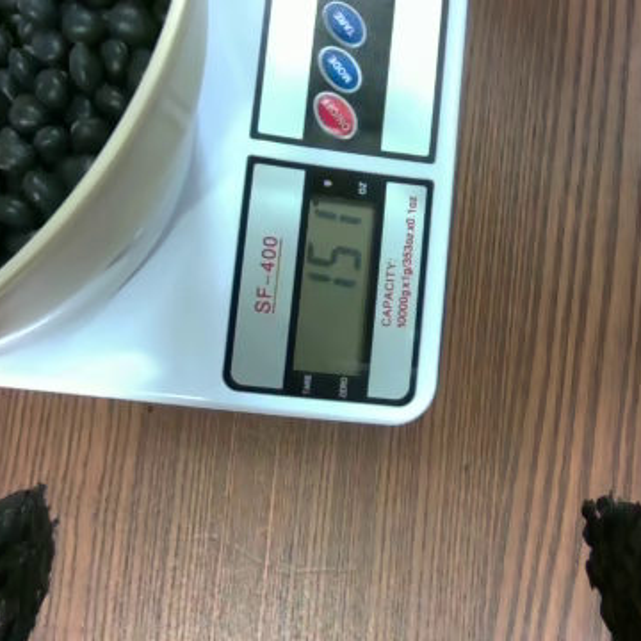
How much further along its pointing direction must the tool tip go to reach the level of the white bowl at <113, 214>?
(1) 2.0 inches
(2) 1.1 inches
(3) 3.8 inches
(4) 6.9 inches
2
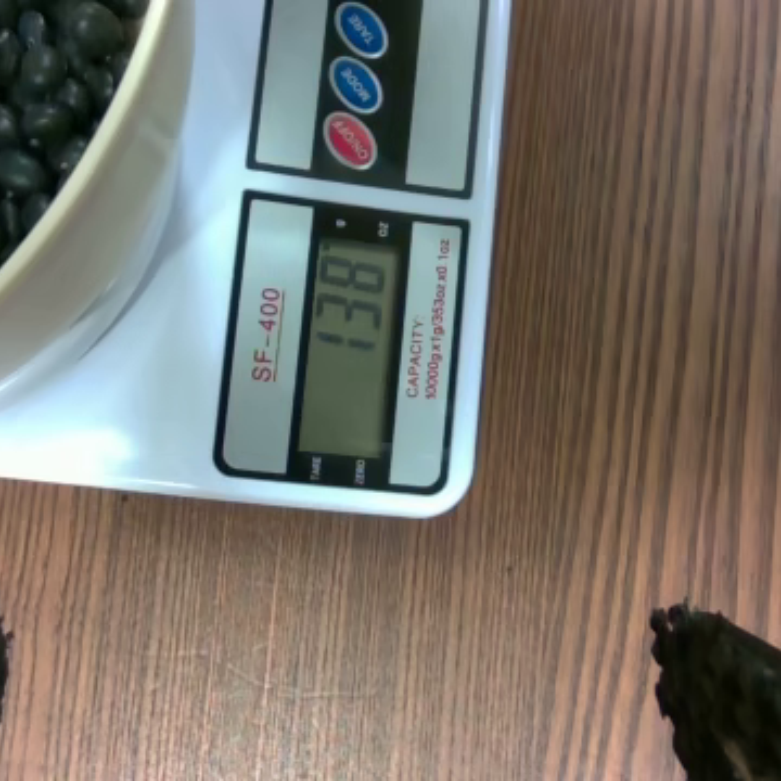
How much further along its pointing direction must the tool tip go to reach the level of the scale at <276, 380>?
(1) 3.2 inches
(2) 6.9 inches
1
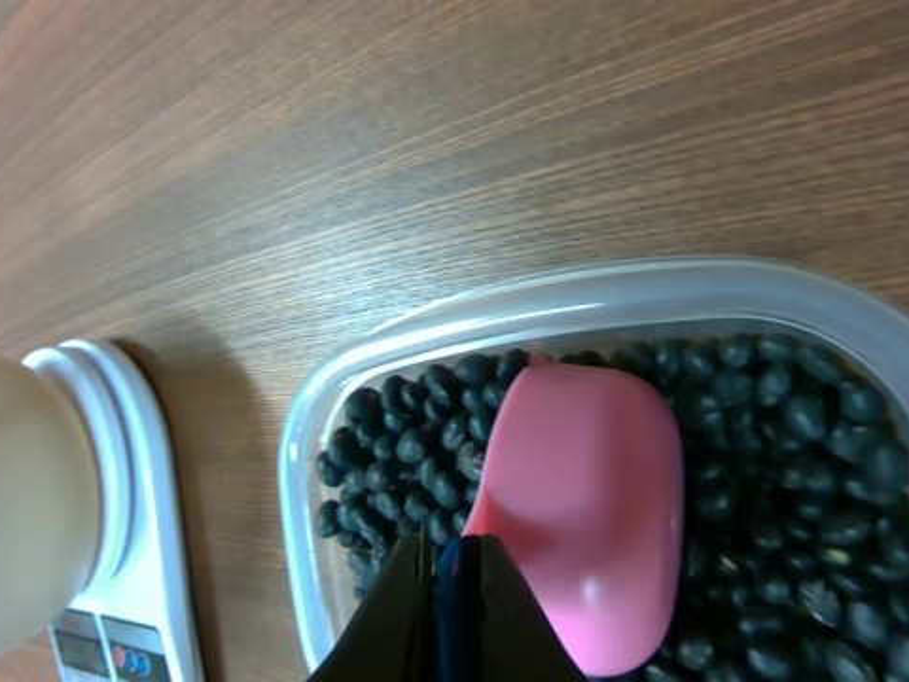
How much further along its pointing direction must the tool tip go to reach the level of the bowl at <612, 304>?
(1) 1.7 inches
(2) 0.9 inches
1
